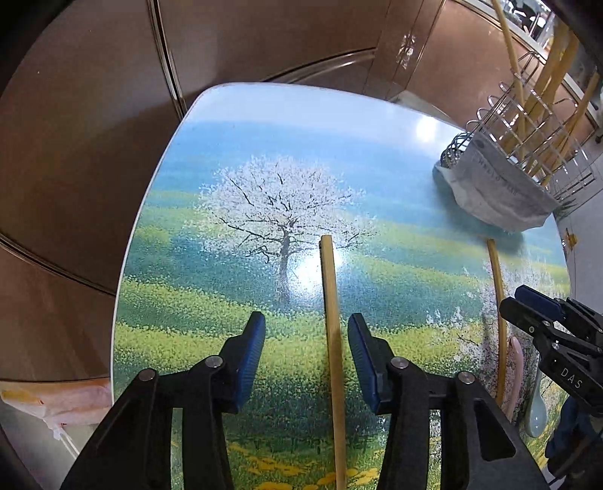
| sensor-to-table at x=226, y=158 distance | 0.188 m |
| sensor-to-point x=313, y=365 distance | 0.142 m |
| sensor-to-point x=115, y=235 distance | 0.252 m |
